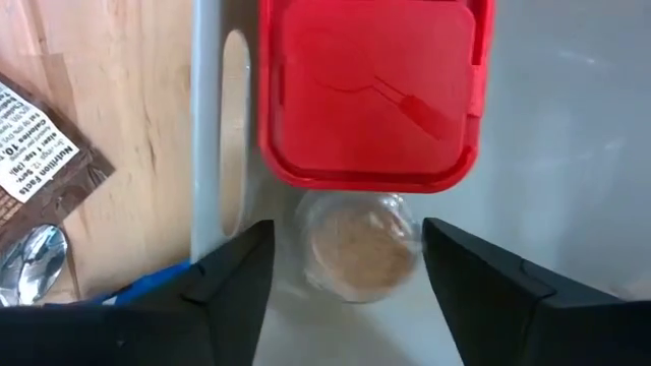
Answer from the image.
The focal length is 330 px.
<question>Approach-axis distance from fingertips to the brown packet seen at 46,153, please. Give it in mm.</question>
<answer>Around 55 mm forward.</answer>
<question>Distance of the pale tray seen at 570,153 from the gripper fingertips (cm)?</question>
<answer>Close to 11.2 cm.</answer>
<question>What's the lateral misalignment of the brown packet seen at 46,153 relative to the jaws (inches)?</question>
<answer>5.7 in to the left or so.</answer>
